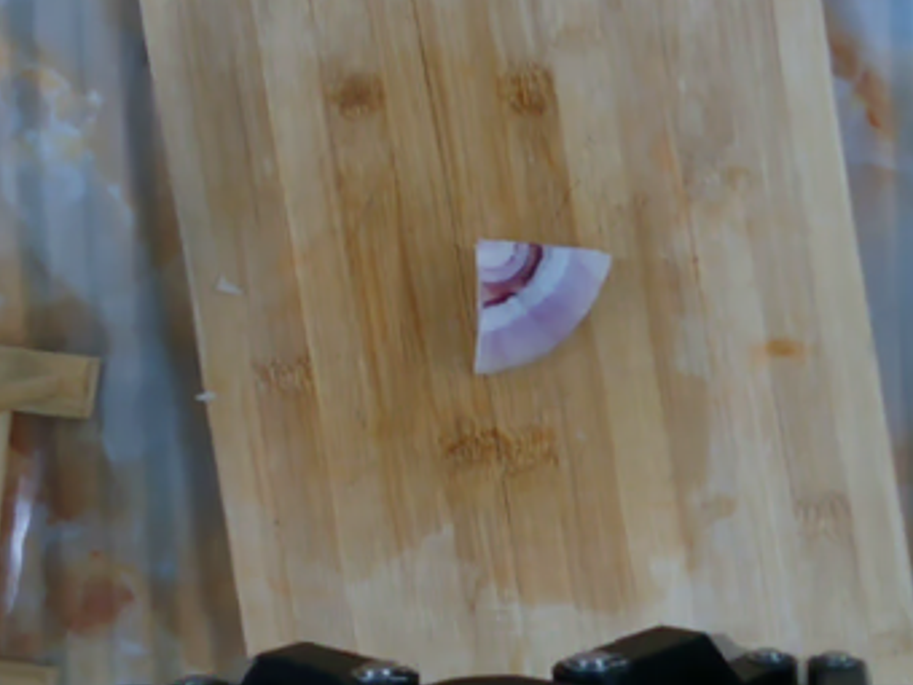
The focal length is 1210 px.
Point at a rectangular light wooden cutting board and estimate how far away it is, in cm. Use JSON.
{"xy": [506, 57], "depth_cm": 42.8}
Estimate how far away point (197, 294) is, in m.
0.427
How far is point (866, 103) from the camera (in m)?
0.449
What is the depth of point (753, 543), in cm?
43.4
